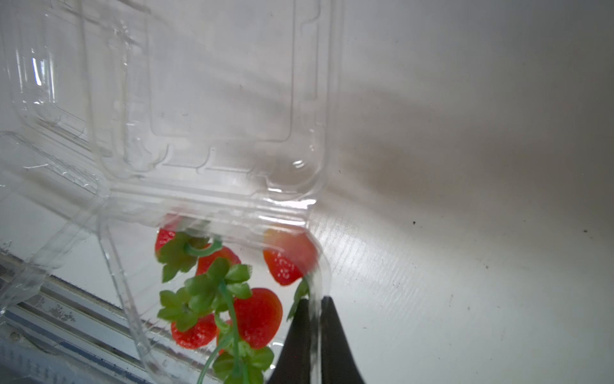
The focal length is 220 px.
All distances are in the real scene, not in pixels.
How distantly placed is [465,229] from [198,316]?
0.182m

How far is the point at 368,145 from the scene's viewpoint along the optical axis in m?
0.152

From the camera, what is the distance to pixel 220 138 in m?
0.163

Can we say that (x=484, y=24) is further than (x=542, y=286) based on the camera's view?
No

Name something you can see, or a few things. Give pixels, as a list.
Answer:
- part-filled container (125, 299)

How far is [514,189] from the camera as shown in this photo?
0.147 meters

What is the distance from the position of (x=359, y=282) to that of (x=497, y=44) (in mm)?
175

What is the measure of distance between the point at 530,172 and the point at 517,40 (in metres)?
0.078

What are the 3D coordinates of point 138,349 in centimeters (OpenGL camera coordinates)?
(-16.8, -14.7, -21.3)

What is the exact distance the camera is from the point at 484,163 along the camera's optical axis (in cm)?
14.6

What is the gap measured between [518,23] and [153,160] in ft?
0.871

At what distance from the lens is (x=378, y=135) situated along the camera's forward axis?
0.493 ft

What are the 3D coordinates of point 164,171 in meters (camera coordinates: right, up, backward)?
(-0.115, 0.015, -0.173)

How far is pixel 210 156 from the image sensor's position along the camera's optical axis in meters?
0.166

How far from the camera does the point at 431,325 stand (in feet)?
0.564

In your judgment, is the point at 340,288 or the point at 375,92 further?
the point at 340,288

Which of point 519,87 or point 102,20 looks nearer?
point 519,87

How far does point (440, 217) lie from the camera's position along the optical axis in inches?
6.14
